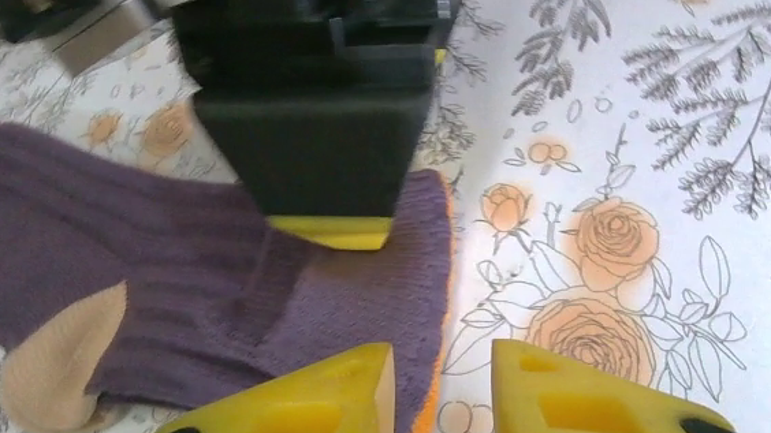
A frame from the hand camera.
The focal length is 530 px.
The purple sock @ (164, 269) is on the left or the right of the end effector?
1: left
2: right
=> 1: left
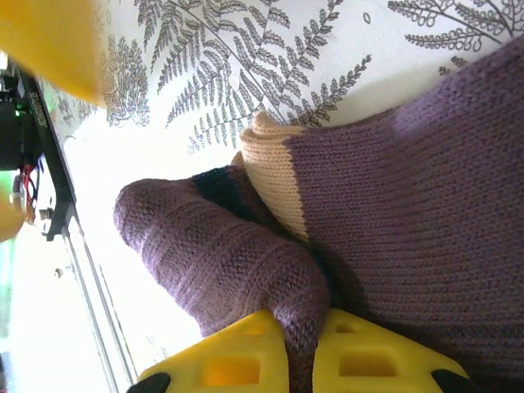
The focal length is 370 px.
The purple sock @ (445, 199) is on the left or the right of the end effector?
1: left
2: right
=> 2: right
